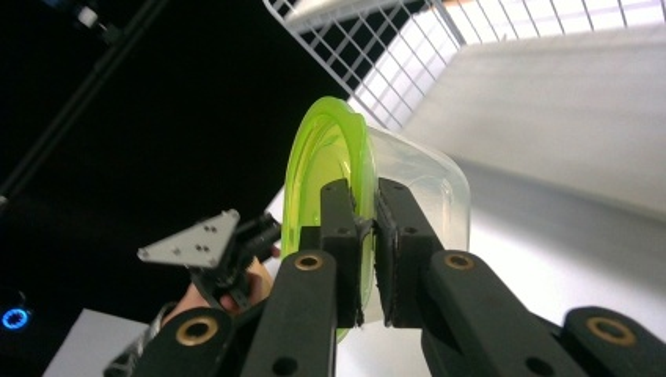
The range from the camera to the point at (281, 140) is one hundred twenty-four centimetres.
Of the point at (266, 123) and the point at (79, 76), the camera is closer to the point at (79, 76).
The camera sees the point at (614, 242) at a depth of twenty-two centimetres.
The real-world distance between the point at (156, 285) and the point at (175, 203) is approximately thirty-two centimetres.
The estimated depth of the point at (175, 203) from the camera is one hundred fifteen centimetres.
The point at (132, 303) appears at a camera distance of one hundred twenty-one centimetres.
